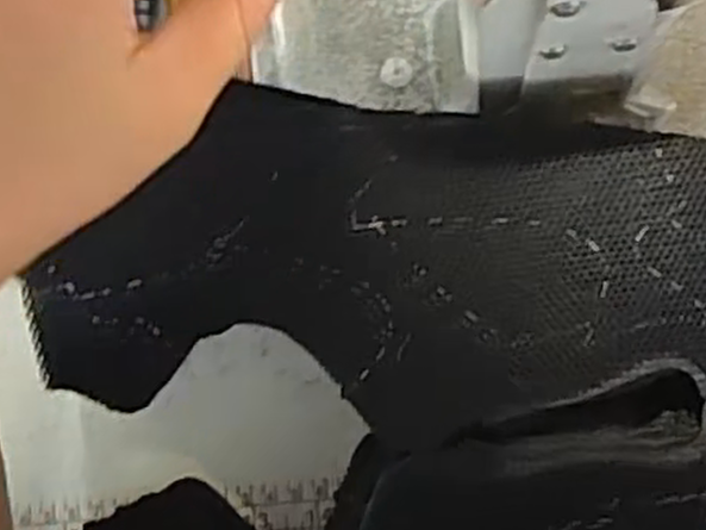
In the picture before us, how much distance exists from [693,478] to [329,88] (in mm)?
201

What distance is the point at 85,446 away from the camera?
0.38 meters

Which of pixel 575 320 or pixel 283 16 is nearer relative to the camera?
pixel 575 320

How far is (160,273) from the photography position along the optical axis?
1.005ft

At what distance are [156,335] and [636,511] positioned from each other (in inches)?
6.34

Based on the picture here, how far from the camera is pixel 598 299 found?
0.917ft

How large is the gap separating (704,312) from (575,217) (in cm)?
4.9

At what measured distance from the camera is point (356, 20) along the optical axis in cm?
37.6

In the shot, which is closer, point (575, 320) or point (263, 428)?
point (575, 320)

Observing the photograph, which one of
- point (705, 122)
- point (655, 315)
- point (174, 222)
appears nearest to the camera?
point (655, 315)

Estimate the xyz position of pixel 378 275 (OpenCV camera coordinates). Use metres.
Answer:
(0.009, 0.004, 0.291)

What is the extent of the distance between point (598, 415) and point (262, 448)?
137 millimetres

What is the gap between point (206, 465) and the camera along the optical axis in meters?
0.38

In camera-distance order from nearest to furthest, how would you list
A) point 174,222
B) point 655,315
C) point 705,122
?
point 655,315 < point 174,222 < point 705,122

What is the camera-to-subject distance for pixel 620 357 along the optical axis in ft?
0.91

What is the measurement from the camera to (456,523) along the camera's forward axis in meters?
0.28

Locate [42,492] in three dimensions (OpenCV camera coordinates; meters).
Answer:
(-0.123, 0.092, 0.379)

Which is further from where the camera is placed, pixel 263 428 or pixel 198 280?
pixel 263 428

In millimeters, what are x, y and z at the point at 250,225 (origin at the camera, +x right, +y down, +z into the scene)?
(-31, -11, 301)

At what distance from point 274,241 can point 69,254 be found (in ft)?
0.22

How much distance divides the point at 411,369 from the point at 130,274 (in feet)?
0.31

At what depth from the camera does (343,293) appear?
29.2 cm

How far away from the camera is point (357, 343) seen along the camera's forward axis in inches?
11.42
